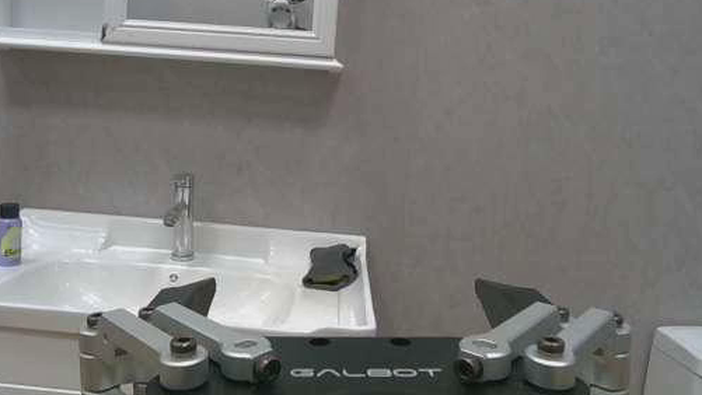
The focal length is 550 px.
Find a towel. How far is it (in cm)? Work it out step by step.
Location: (331, 265)
Edges: (310, 267), (358, 267)
Size in pixels = 358 - 310 = 48 px
Physical size: about 9.6 cm
Depth = focal length * physical size / size in pixels = 550 * 9.6 / 48 = 110.0 cm
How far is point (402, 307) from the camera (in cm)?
126.4
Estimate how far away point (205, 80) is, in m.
1.223
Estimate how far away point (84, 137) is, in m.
1.256
